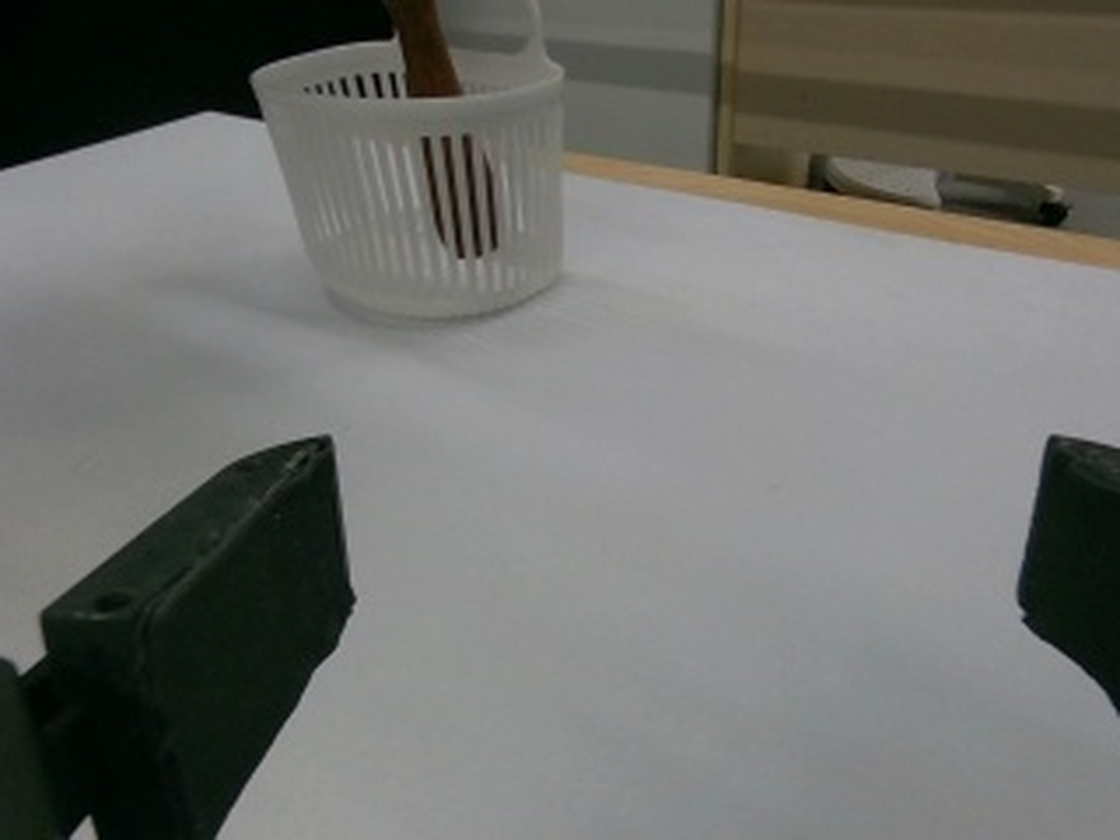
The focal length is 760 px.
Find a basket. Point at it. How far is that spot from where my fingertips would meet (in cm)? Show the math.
Where the fingertips would meet: pixel (674, 477), depth: about 11.2 cm
Basket: pixel (421, 176), depth: about 29.6 cm
Ahead = object depth - fingertip depth = 29.6 - 11.2 = 18.4 cm
Right of the fingertips: about -8.3 cm
Down from the fingertips: about -10.4 cm
Straight-line distance = sqrt(ahead^2 + right^2 + down^2) = sqrt(18.4^2 + (-8.3)^2 + (-10.4)^2) = 22.7 cm
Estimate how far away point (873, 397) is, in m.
0.288
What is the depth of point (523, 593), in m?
0.213
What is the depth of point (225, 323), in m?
0.344
